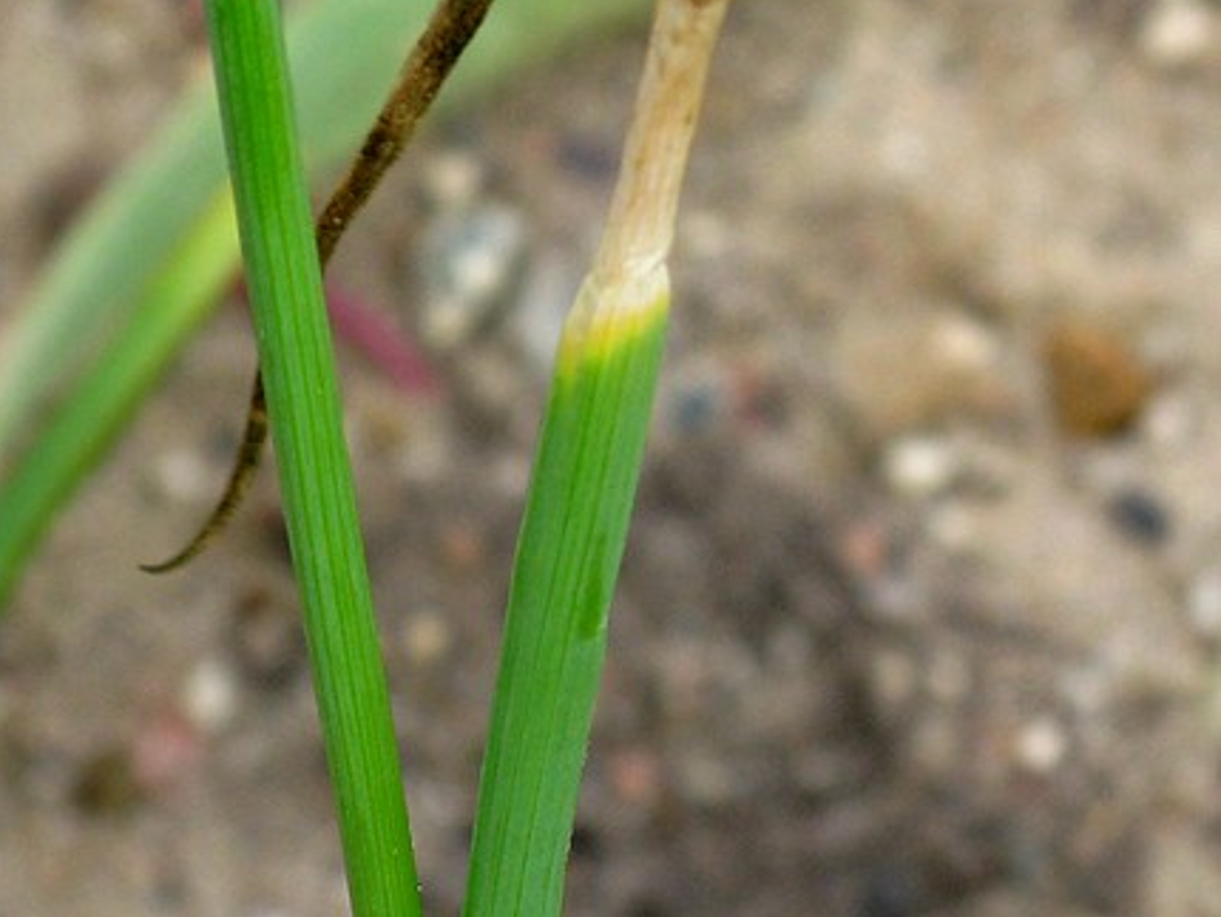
what depth is the long green blade seen at (x=188, y=256) at
~29.4 cm.
So is the small pebble seen at (x=918, y=370) further from the camera than 80 cm, would you say? Write 1 for yes and 0 for no.
0
Now find how far the long green blade seen at (x=188, y=256) is from pixel (x=1165, y=572).
~9.6 cm.
Depth of pixel (x=177, y=714) from the viewer?
~34.4 cm.
What distance is there between pixel (x=1205, y=296) and the small pebble seen at (x=918, y=370)?
~2.6 cm.
